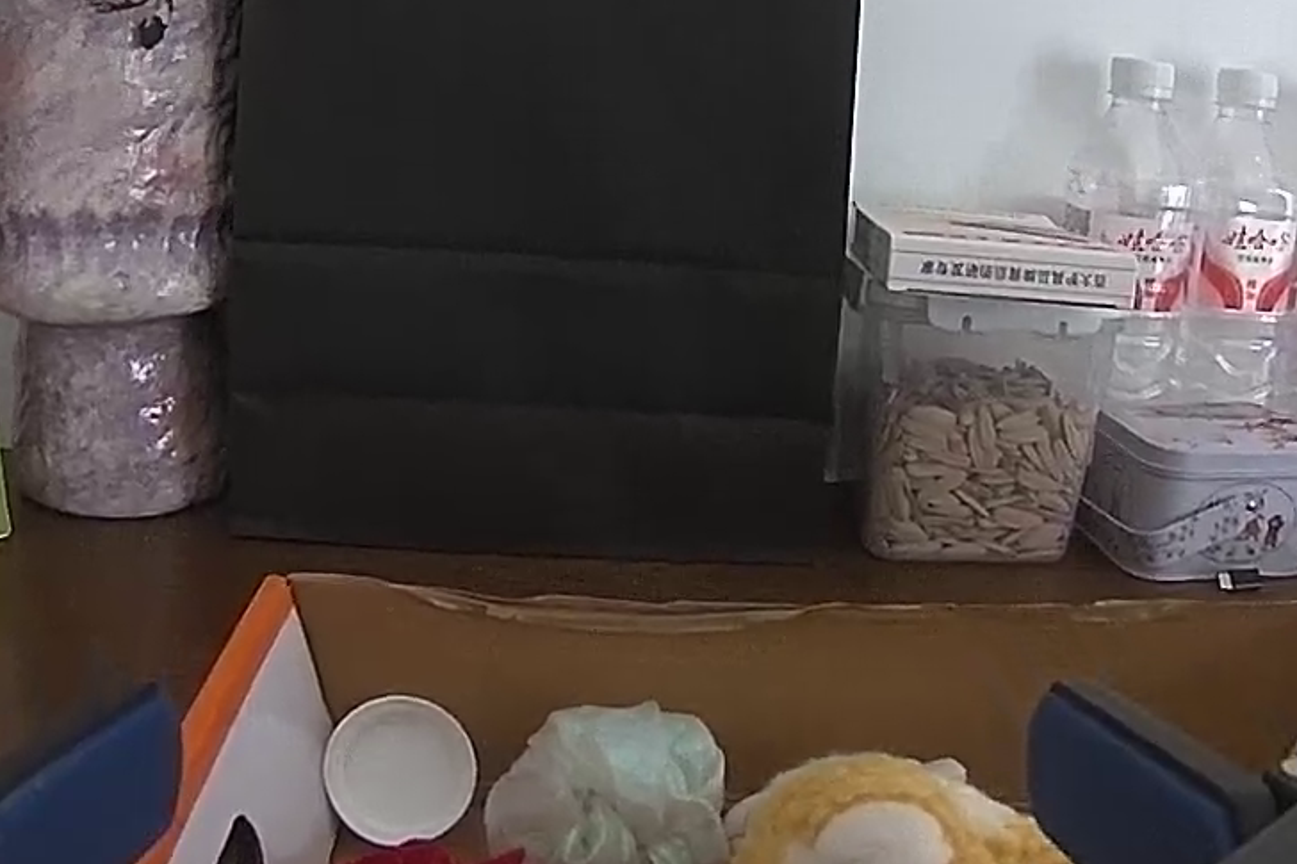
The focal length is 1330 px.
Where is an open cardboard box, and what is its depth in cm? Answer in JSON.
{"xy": [795, 647], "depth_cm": 35.7}
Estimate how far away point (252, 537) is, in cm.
55.9
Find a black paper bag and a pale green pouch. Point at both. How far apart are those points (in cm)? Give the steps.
Black paper bag: pixel (554, 166), depth ≈ 53.2 cm
Pale green pouch: pixel (617, 807), depth ≈ 30.2 cm
Offset across the image ≈ 18.5 cm
Depth offset = 53.2 - 30.2 = 23.0 cm
Total distance = √(offset across the image² + depth offset²) = √(18.5² + 23.0²) = 29.5 cm
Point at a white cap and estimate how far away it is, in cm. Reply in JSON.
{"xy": [403, 763], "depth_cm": 34.4}
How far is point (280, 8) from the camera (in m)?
0.517
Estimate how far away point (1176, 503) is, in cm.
54.3
